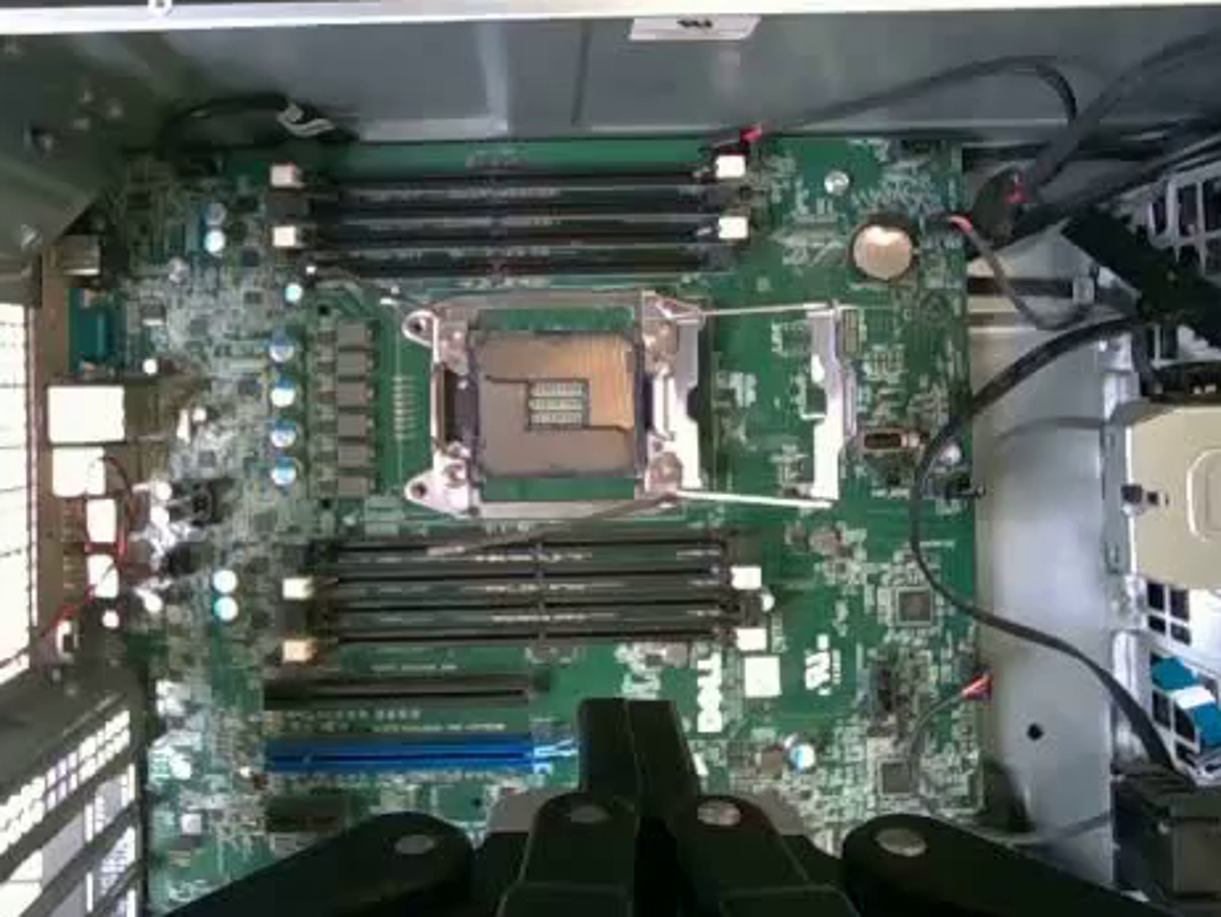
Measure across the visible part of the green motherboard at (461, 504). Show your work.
Physical span ≈ 26.0 cm
Edge pixels: (154, 533), (912, 462)
Span in pixels = √((912 - 154)² + (533 - 462)²) = 761 px
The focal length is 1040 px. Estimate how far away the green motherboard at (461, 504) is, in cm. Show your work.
Distance from the camera = focal length × physical span / span in pixels = 1040 × 26.0 / 761 = 35.5 cm
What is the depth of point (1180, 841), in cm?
27.7
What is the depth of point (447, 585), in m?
0.354
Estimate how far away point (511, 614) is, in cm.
35.4
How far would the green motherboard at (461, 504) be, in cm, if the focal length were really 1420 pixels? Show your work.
Distance from the camera = focal length × physical span / span in pixels = 1420 × 26.0 / 761 = 48.5 cm
